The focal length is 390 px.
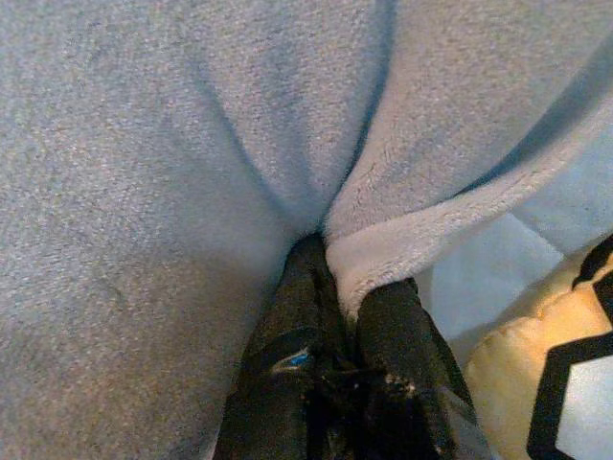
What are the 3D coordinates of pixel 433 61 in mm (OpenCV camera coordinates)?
(19, -25, 58)

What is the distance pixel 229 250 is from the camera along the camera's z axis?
78 millimetres

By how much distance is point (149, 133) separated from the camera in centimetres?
6.2

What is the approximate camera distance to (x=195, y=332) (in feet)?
0.238

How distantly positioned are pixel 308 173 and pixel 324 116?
1.4 centimetres

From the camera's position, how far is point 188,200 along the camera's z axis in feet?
0.224

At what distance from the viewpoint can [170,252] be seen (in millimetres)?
69

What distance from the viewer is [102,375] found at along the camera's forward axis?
0.063 metres

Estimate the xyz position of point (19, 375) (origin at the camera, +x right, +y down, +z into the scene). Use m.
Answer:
(-0.045, 0.024, 0.060)

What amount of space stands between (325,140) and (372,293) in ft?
0.095

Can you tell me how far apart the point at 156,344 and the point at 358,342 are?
36 millimetres

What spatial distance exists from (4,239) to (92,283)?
0.015 metres

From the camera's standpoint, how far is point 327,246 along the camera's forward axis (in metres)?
0.084

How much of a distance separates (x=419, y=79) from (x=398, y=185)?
1.8cm

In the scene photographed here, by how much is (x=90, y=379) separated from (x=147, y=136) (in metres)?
0.041

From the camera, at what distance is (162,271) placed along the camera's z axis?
69 millimetres

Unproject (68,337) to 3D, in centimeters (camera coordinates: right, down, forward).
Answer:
(-3.9, 1.8, 6.2)

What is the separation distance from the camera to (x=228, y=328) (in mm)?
77
